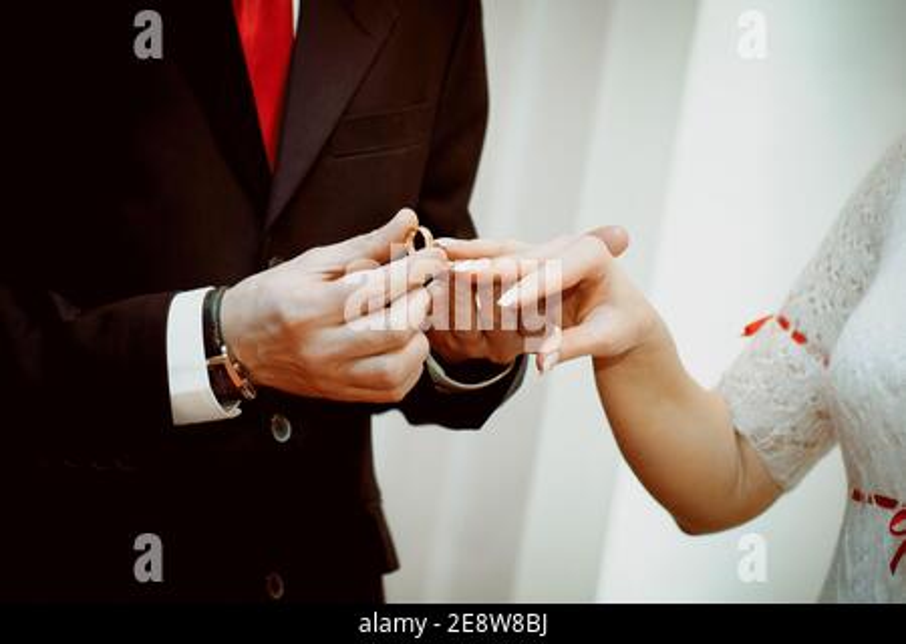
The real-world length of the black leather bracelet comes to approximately 68 mm.
